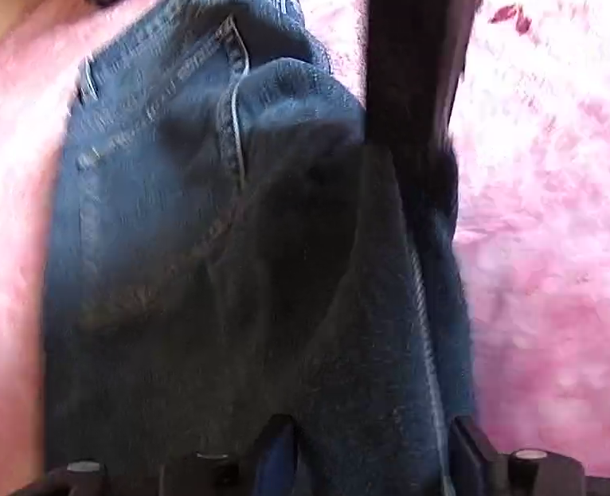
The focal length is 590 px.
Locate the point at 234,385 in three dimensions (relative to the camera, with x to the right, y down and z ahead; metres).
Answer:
(-0.029, 0.055, 0.234)

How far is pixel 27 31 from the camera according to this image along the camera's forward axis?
0.912 metres

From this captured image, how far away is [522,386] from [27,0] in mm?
1038

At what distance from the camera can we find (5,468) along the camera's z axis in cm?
32.4

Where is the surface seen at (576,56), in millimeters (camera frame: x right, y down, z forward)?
(120, -90, 240)

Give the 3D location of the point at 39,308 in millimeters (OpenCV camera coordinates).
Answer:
(-181, 37, 372)

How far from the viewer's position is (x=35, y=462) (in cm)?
31.0

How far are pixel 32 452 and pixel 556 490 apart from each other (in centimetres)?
32.3

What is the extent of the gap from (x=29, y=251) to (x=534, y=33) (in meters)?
0.392

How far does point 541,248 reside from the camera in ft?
0.678

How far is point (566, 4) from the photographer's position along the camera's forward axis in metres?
0.263

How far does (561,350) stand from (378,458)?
0.085 m

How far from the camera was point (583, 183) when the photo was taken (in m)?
0.208

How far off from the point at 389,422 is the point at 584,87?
0.170 meters

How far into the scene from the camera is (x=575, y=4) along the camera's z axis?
0.848ft

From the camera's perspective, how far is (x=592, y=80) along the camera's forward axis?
0.740ft

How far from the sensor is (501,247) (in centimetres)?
21.5

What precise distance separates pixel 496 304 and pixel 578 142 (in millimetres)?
74
